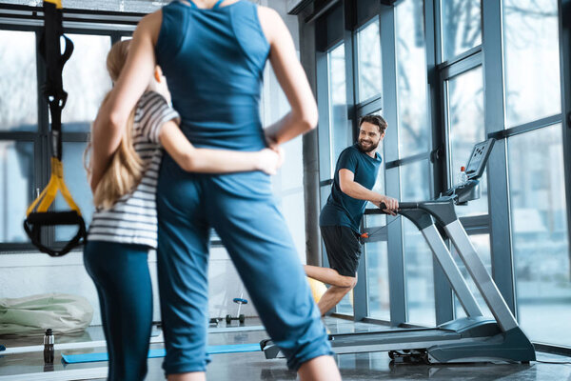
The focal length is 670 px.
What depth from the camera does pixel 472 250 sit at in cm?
363

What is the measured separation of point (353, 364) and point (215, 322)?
310cm

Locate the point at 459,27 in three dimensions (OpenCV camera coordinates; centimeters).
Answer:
(130, -122, 500)

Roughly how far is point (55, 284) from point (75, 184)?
43.8 inches

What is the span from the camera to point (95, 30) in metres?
7.63

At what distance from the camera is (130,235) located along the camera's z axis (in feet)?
4.28

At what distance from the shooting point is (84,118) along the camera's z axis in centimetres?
757

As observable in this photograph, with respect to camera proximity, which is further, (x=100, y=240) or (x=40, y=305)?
(x=40, y=305)

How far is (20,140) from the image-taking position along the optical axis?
7.32 m

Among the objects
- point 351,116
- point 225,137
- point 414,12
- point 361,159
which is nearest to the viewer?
point 225,137

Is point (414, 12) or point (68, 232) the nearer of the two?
point (414, 12)

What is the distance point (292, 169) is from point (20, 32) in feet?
11.1

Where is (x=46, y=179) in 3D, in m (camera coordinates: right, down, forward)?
(-2.61, -0.12, 7.29)

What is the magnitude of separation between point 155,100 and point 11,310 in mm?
5310

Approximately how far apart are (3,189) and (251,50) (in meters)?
6.71

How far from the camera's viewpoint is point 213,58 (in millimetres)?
1289

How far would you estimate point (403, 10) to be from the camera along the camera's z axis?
231 inches

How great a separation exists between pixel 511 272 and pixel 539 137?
2.91 feet

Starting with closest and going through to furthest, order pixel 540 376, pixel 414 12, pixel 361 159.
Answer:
pixel 540 376 < pixel 361 159 < pixel 414 12

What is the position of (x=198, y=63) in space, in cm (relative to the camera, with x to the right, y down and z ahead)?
(-17, -25, 129)

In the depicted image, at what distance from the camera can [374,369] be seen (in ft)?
11.5

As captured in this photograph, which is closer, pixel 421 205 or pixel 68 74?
pixel 421 205

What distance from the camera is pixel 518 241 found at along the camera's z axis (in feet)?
14.2
